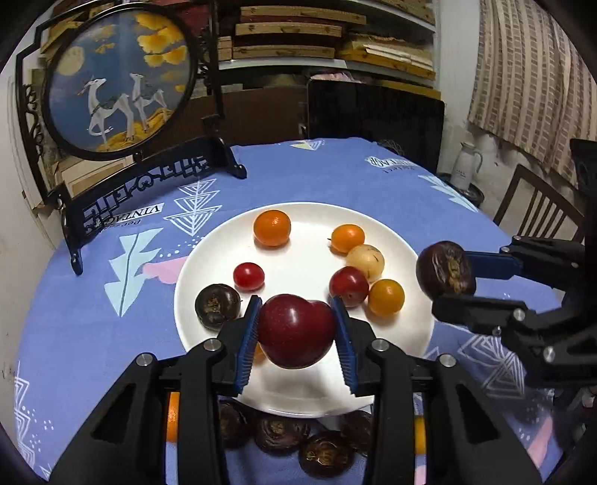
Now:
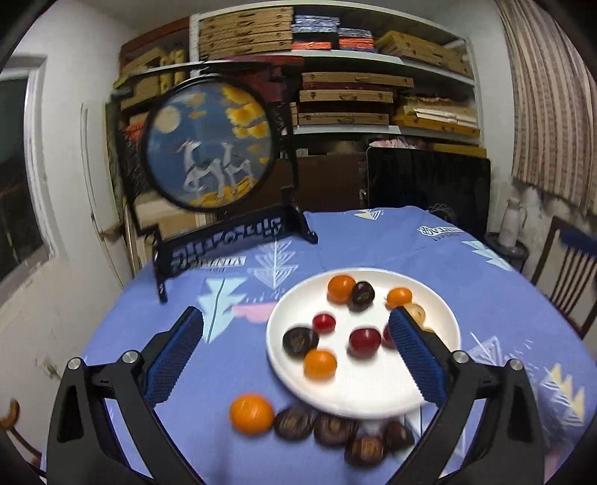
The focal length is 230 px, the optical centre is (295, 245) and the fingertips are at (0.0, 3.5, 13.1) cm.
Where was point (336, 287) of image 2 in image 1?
[264, 227]
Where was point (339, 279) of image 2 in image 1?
[268, 216]
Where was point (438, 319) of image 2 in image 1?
[402, 265]
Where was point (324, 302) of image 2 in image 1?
[249, 248]
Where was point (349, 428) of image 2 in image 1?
[297, 427]
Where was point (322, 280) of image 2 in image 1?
[248, 218]
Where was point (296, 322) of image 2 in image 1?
[212, 278]
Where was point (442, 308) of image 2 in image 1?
[405, 250]
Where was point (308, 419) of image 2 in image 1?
[240, 417]
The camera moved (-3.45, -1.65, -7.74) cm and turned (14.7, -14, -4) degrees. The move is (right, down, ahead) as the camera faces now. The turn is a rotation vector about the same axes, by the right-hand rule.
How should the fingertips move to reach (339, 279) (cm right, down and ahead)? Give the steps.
Same point in image 1: (268, 216)
Lens distortion: too large to triangulate
Depth ≈ 34.4 cm
Right of the camera ≈ 6.8 cm
Down from the camera ≈ 5.2 cm
Offset = (right, down, depth) − fingertips = (6.8, 5.2, 34.4) − (0.0, 3.5, 13.1) = (6.8, 1.7, 21.3) cm
Between the fingers? no
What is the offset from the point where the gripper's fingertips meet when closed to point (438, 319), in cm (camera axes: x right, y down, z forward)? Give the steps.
Same point in image 1: (402, 265)
Lens distortion: too large to triangulate
Depth ≈ 26.8 cm
Right of the camera ≈ 20.4 cm
Down from the camera ≈ 10.6 cm
Offset = (right, down, depth) − fingertips = (20.4, 10.6, 26.8) − (0.0, 3.5, 13.1) = (20.4, 7.1, 13.7) cm
Between the fingers? no
